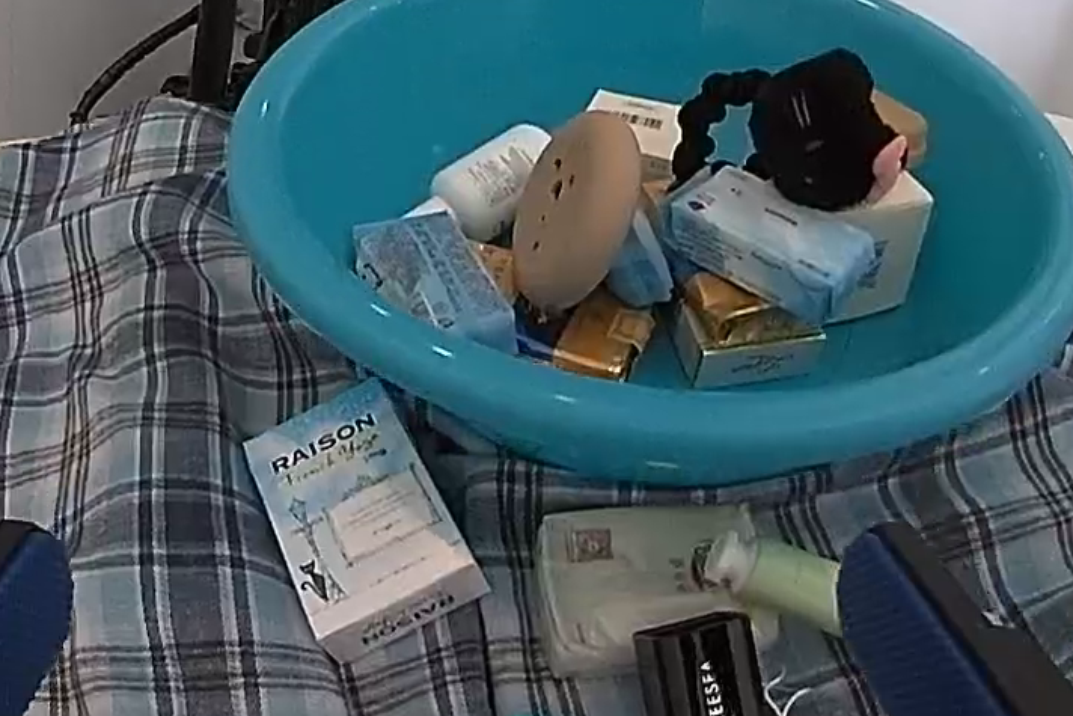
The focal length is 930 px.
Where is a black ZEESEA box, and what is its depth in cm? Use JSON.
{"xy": [707, 692], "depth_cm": 23.3}
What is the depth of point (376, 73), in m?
0.433
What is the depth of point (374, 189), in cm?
42.1
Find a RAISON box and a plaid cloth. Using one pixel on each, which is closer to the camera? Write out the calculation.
RAISON box: pixel (368, 541), depth ~ 28.7 cm
Plaid cloth: pixel (6, 361), depth ~ 38.9 cm
Depths: 28.7 < 38.9
Answer: RAISON box
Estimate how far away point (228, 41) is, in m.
0.851
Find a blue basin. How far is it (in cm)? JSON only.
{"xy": [308, 89], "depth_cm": 39.0}
